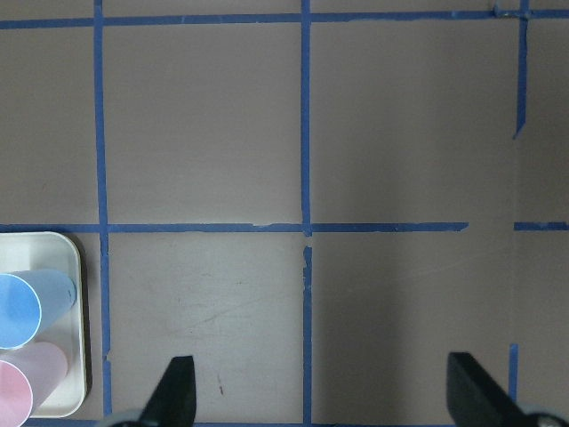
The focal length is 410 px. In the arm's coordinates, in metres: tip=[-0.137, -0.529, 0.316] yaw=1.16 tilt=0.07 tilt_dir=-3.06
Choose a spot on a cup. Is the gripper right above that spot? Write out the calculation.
Cup: pixel (32, 369)
Going straight down, the gripper lands at: (307, 251)
Gap right in the picture ≈ -0.291 m
Gap up in the picture ≈ -0.116 m
Picture right, in the arm's axes = (cos(yaw), sin(yaw)) = (cos(1.16), sin(1.16)) = (0.399, 0.917)
Picture up, in the arm's axes = (-sin(yaw), cos(yaw)) = (-0.917, 0.399)
Move = gap right · picture right + gap up · picture up = -0.291 · (0.399, 0.917) + (-0.116) · (-0.917, 0.399) = (-0.010, -0.313) m
New position = tip + move = (-0.137, -0.529) + (-0.010, -0.313) = (-0.147, -0.842) m
Length of the move = √((-0.010)² + (-0.313)²) = 0.313 m
Lined up (within 0.02 m)? 0.313 ≥ 0.02, so no
